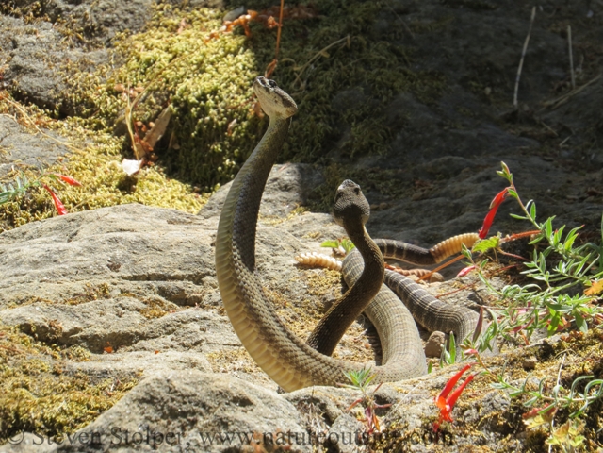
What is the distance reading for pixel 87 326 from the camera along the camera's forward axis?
346 centimetres

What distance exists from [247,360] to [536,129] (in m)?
5.07

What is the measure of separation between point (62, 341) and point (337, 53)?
5417 mm

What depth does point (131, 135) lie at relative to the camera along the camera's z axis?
6.95m

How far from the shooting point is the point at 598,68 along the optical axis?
328 inches

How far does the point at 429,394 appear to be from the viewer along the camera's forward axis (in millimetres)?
2617

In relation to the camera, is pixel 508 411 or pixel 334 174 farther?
pixel 334 174

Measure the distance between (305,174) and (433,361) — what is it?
10.2 feet

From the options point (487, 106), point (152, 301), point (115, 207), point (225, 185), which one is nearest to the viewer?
point (152, 301)

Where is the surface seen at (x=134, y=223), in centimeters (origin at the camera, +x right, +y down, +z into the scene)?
(-127, -3, 496)

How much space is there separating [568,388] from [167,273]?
102 inches

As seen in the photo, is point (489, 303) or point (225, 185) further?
point (225, 185)

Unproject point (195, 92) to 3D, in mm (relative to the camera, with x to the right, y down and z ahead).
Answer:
(-1168, -1470, 7195)

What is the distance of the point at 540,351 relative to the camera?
2.77 m

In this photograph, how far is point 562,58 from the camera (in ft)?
27.9

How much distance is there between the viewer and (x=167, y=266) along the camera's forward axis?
4.30m

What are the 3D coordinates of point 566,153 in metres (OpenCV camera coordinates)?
(2.80, -0.77, 6.89)

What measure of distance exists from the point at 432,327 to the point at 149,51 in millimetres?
4952

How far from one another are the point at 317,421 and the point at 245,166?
71.1 inches

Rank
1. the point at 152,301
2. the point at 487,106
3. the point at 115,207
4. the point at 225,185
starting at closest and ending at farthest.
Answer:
1. the point at 152,301
2. the point at 115,207
3. the point at 225,185
4. the point at 487,106

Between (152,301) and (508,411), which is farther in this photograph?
(152,301)

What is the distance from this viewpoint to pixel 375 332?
15.2 feet

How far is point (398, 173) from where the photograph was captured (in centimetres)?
666
